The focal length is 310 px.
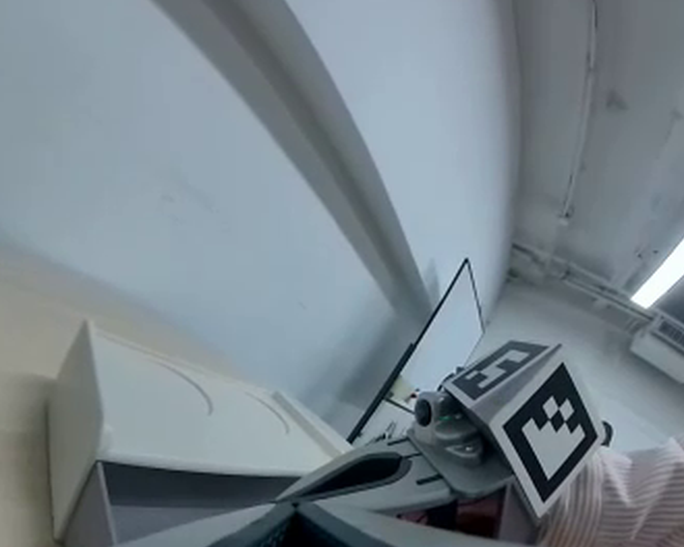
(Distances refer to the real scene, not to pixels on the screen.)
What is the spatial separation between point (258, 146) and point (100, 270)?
1.710 ft

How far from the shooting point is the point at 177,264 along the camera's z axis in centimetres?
76.0

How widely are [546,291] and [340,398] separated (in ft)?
11.266

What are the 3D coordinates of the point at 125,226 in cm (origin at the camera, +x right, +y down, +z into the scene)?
(-48.7, -12.8, 62.9)

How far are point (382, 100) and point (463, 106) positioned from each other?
667 millimetres

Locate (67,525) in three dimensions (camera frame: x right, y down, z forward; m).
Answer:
(-0.132, 0.115, 0.084)

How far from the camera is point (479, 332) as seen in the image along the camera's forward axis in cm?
238.1

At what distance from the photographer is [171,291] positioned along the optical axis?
0.767 metres

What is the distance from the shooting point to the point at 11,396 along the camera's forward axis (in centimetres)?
14.9

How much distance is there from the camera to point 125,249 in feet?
2.107

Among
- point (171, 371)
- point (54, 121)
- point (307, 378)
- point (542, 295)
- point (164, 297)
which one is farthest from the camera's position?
point (542, 295)

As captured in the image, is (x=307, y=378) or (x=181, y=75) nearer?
(x=181, y=75)

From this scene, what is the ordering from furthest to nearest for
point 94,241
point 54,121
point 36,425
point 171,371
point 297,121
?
point 297,121 > point 94,241 > point 54,121 > point 171,371 > point 36,425

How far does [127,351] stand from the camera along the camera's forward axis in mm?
212

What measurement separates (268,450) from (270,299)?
0.893m

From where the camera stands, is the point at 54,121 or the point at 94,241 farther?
the point at 94,241

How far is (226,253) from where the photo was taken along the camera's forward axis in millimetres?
877

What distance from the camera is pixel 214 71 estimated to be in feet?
2.223

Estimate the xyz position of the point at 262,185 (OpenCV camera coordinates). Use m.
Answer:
(-0.225, -0.260, 0.898)

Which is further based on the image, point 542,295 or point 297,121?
point 542,295

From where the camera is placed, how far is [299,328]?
1264mm

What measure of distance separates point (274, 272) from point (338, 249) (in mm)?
331

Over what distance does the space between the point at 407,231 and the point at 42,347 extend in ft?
4.184
